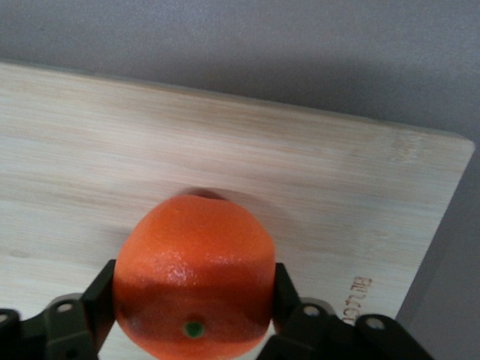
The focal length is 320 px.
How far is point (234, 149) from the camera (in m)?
0.156
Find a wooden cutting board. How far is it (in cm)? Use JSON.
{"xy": [63, 157], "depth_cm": 16.2}
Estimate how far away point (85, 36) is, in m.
0.154
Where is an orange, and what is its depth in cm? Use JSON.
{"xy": [194, 269], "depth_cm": 12.1}
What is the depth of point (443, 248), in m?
0.183
